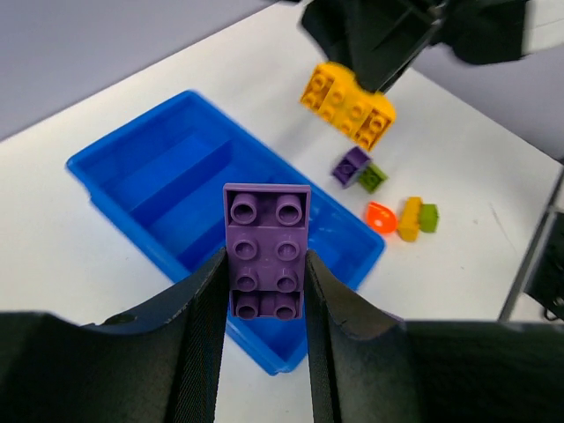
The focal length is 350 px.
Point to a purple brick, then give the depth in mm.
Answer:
[267,247], 138 mm

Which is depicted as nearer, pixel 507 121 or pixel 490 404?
pixel 490 404

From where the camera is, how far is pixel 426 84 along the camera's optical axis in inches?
28.90

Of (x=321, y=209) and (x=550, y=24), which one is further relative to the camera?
(x=321, y=209)

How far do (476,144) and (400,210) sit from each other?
0.254m

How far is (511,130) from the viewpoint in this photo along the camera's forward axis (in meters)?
0.743

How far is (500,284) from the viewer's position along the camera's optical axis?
519mm

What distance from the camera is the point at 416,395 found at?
1.33 inches

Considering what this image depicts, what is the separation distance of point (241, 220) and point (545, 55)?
76.2 centimetres

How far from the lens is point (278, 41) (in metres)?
0.719

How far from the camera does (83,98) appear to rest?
55.3 cm

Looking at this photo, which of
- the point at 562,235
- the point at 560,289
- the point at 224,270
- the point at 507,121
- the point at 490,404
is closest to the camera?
the point at 490,404

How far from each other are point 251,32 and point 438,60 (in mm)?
407

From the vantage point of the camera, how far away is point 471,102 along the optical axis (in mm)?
757

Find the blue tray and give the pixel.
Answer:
(167, 176)

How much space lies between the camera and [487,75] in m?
0.703

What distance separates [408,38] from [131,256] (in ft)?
1.276

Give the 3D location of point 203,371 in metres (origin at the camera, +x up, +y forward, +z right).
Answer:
(-0.044, 0.095, -0.022)

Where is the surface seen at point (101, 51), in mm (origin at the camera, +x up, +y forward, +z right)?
(251, 528, -277)
